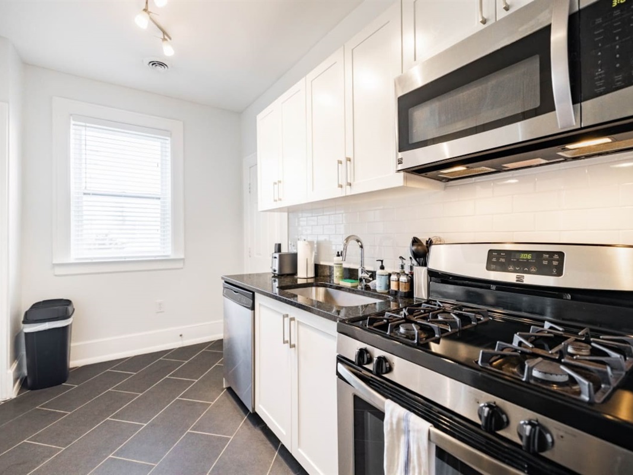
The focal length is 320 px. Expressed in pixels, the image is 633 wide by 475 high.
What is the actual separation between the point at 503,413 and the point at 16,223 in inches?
141

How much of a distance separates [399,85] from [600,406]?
131cm

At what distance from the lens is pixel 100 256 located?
10.4 feet

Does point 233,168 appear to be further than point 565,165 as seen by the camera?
Yes

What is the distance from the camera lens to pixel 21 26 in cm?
230

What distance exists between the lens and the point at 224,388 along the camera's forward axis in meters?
2.57

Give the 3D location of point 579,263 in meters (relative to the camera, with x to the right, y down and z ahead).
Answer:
(0.91, 0.09, 1.16)

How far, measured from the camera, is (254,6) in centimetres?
222

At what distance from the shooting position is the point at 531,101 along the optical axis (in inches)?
42.3

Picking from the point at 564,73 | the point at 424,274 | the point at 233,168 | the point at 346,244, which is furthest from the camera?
the point at 233,168

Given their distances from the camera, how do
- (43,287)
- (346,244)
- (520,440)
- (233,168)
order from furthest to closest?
(233,168), (43,287), (346,244), (520,440)

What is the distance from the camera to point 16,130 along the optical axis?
2569mm

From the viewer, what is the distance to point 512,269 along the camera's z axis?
4.33 feet

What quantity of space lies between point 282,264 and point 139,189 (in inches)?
77.3

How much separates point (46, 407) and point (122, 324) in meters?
1.06

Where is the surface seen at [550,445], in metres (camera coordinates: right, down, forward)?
(0.49, 0.44, 0.70)

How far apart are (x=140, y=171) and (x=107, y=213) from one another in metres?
0.56

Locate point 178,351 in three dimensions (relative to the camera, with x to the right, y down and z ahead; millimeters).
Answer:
(-1510, 1242, 3423)

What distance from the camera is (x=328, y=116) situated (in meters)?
1.96

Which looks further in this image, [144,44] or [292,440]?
[144,44]

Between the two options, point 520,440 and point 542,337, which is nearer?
point 520,440

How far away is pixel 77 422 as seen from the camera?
2079 mm

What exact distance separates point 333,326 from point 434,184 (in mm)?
899
